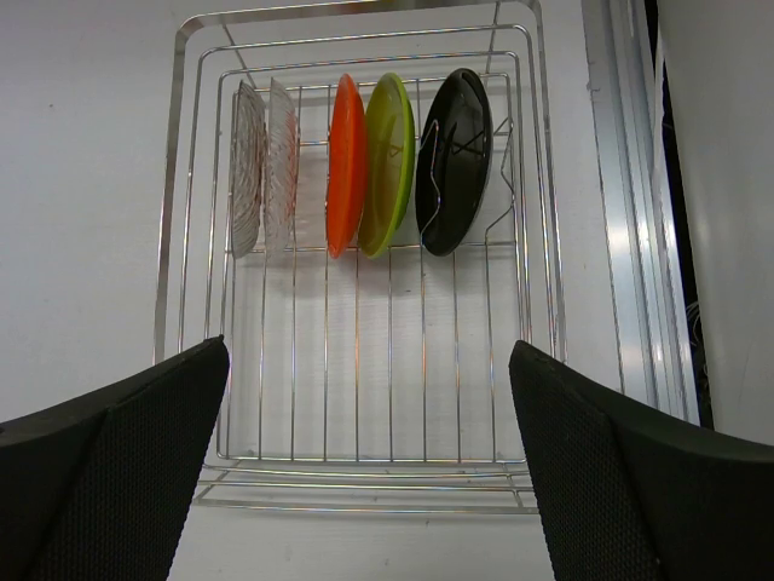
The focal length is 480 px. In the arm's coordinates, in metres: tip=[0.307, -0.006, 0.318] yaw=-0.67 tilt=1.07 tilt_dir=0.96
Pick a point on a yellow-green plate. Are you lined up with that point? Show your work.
Yellow-green plate: at (390, 164)
Where the gripper would land if lowered straight down: (416, 371)
Gap right in the picture ~ -0.014 m
Gap up in the picture ~ 0.155 m
Picture right, in the arm's axes = (cos(yaw), sin(yaw)) = (cos(-0.67), sin(-0.67)) = (0.784, -0.621)
Picture up, in the arm's axes = (-sin(yaw), cos(yaw)) = (0.621, 0.784)
Move = gap right * picture right + gap up * picture up = -0.014 * (0.784, -0.621) + 0.155 * (0.621, 0.784) = (0.085, 0.130) m
Target = tip + move = (0.307, -0.006) + (0.085, 0.130) = (0.392, 0.124) m
Distance to move = sqrt(0.085**2 + 0.130**2) = 0.155 m
Lined up (within 0.02 m)? 0.155 >= 0.02, so no
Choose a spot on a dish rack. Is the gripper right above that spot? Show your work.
Dish rack: at (375, 462)
Where the gripper would land if lowered straight down: (416, 371)
Gap right in the picture ~ -0.038 m
Gap up in the picture ~ -0.084 m
Picture right, in the arm's axes = (cos(yaw), sin(yaw)) = (cos(-0.67), sin(-0.67)) = (0.784, -0.621)
Picture up, in the arm's axes = (-sin(yaw), cos(yaw)) = (0.621, 0.784)
Move = gap right * picture right + gap up * picture up = -0.038 * (0.784, -0.621) + (-0.084) * (0.621, 0.784) = (-0.082, -0.042) m
Target = tip + move = (0.307, -0.006) + (-0.082, -0.042) = (0.225, -0.048) m
Distance to move = sqrt((-0.082)**2 + (-0.042)**2) = 0.092 m
Lined up (within 0.02 m)? 0.092 >= 0.02, so no
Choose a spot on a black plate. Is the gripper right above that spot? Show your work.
Black plate: at (455, 164)
Where the gripper would land if lowered straight down: (416, 371)
Gap right in the picture ~ 0.037 m
Gap up in the picture ~ 0.162 m
Picture right, in the arm's axes = (cos(yaw), sin(yaw)) = (cos(-0.67), sin(-0.67)) = (0.784, -0.621)
Picture up, in the arm's axes = (-sin(yaw), cos(yaw)) = (0.621, 0.784)
Move = gap right * picture right + gap up * picture up = 0.037 * (0.784, -0.621) + 0.162 * (0.621, 0.784) = (0.130, 0.104) m
Target = tip + move = (0.307, -0.006) + (0.130, 0.104) = (0.437, 0.098) m
Distance to move = sqrt(0.130**2 + 0.104**2) = 0.166 m
Lined up (within 0.02 m)? 0.166 >= 0.02, so no
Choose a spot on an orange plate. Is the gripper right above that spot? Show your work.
Orange plate: at (346, 164)
Where the gripper would land if lowered straight down: (416, 371)
Gap right in the picture ~ -0.044 m
Gap up in the picture ~ 0.145 m
Picture right, in the arm's axes = (cos(yaw), sin(yaw)) = (cos(-0.67), sin(-0.67)) = (0.784, -0.621)
Picture up, in the arm's axes = (-sin(yaw), cos(yaw)) = (0.621, 0.784)
Move = gap right * picture right + gap up * picture up = -0.044 * (0.784, -0.621) + 0.145 * (0.621, 0.784) = (0.056, 0.141) m
Target = tip + move = (0.307, -0.006) + (0.056, 0.141) = (0.363, 0.135) m
Distance to move = sqrt(0.056**2 + 0.141**2) = 0.152 m
Lined up (within 0.02 m)? 0.152 >= 0.02, so no
